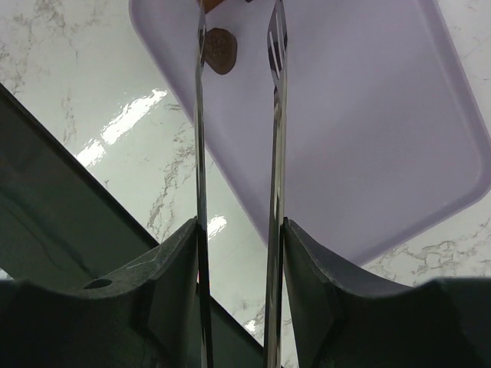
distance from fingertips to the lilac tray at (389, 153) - 19 cm
